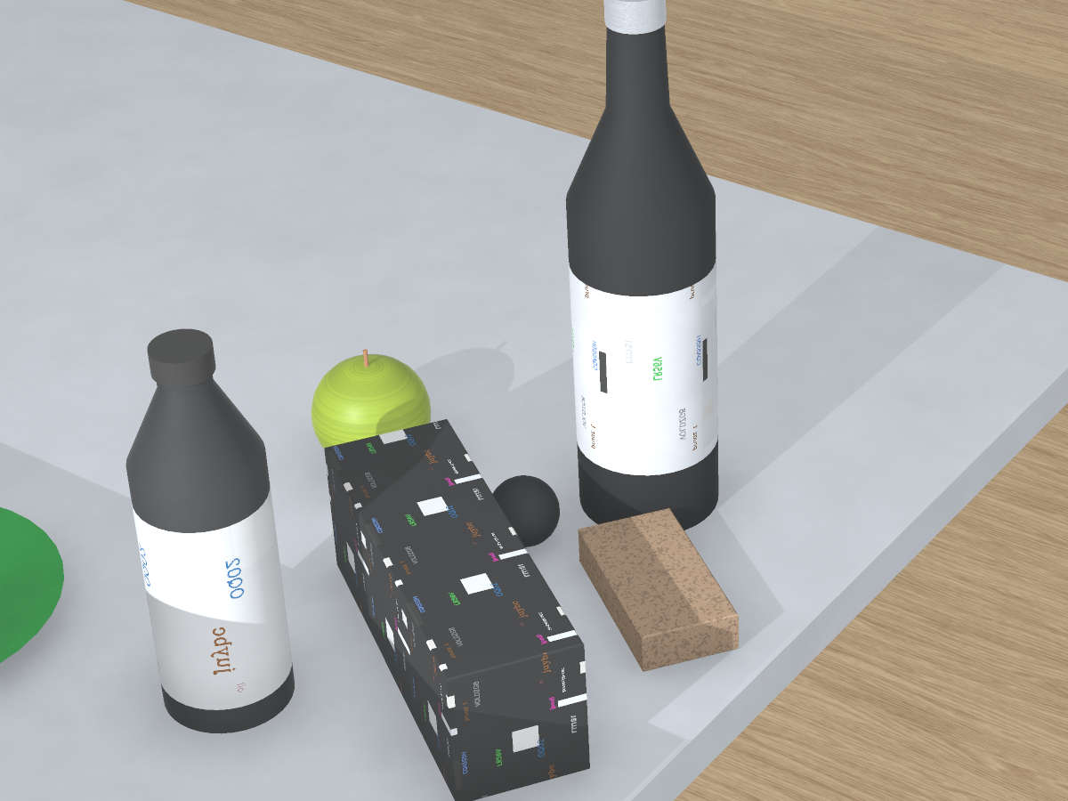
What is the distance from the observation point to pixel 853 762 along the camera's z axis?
229.0 centimetres

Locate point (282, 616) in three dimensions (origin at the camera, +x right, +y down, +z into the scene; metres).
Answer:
(-0.123, 0.105, 1.283)

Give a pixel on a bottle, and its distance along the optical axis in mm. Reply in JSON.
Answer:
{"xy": [208, 546], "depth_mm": 1227}

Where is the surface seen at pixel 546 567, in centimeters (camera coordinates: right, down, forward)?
(0.7, 8.8, 139.0)

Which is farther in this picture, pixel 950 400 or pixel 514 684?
pixel 950 400

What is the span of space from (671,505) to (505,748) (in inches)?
8.60

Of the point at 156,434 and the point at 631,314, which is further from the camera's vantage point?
the point at 631,314

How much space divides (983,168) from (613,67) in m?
1.956

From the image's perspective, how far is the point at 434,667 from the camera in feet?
3.981

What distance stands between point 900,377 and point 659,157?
29.1 centimetres

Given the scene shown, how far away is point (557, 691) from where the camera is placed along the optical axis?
4.007ft

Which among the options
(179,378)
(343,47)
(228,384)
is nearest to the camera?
(179,378)

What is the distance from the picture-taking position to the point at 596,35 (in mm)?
3534

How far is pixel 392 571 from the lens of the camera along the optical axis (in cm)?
126.5

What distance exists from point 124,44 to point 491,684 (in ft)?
2.929

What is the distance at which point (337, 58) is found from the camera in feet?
11.525

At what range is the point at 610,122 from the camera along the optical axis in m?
1.304

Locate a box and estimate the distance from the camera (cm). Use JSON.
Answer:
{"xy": [458, 611], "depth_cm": 123.6}

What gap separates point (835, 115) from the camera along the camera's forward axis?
330.8cm
